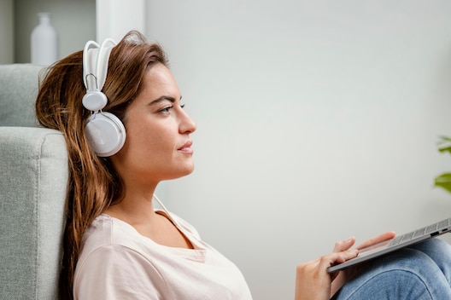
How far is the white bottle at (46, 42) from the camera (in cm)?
275.5
